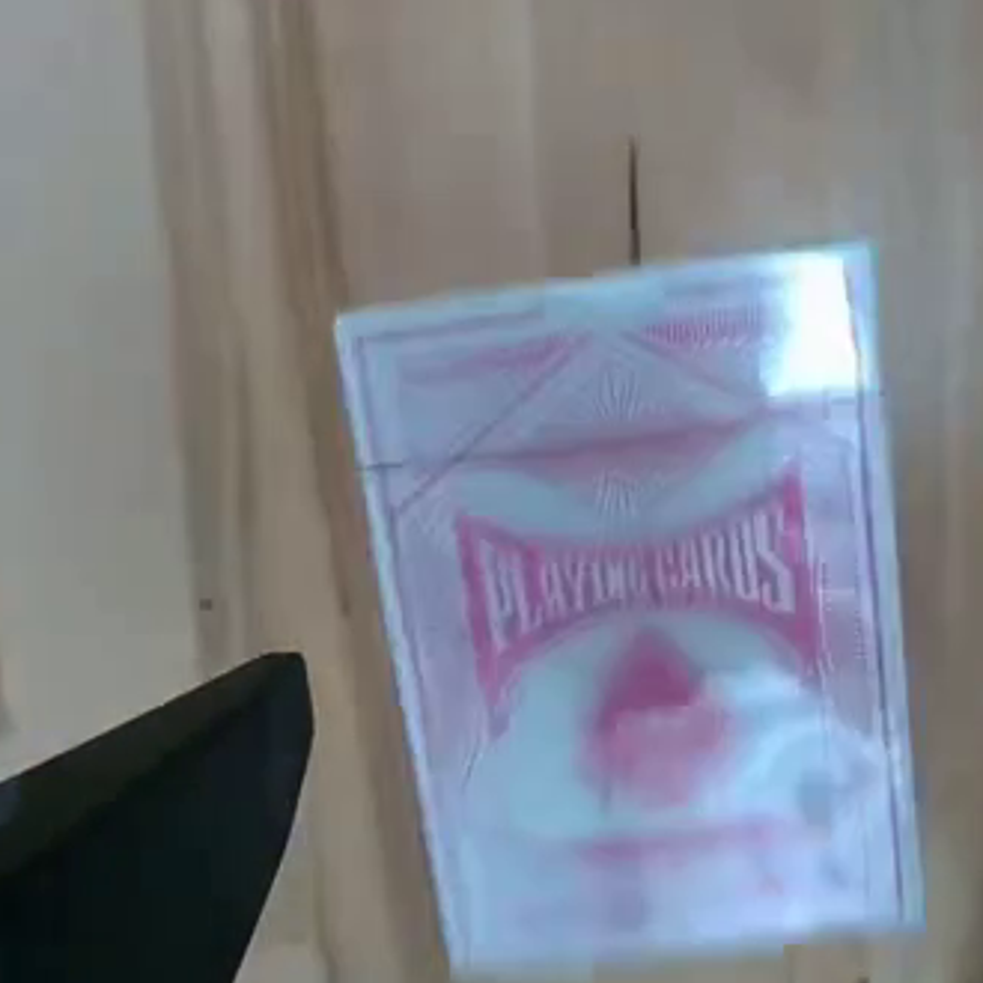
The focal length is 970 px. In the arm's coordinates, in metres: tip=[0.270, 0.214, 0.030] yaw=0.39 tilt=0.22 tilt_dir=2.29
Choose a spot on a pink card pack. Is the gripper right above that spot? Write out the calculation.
Pink card pack: pixel (624, 448)
Going straight down, the gripper lands at: (676, 651)
Offset right in the image ≈ -0.007 m
Offset up in the image ≈ 0.027 m
Image right, in the arm's axes = (cos(yaw), sin(yaw)) = (cos(0.39), sin(0.39)) = (0.925, 0.380)
Image up, in the arm's axes = (-sin(yaw), cos(yaw)) = (-0.380, 0.925)
Move = offset right × image right + offset up × image up = -0.007 × (0.925, 0.380) + 0.027 × (-0.380, 0.925) = (-0.017, 0.022) m
Goal = tip + move = (0.270, 0.214) + (-0.017, 0.022) = (0.253, 0.236) m
Length of the move = √((-0.017)² + 0.022²) = 0.028 m
Lined up (within 0.02 m)? 0.028 ≥ 0.02, so no
